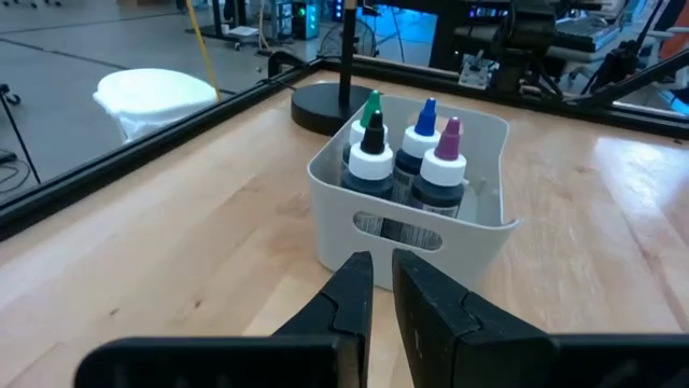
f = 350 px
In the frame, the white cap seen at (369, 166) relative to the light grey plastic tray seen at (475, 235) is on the left.
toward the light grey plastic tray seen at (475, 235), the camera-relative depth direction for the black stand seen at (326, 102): closer
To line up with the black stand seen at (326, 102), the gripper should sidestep left.
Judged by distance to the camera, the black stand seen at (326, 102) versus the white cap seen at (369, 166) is farther.
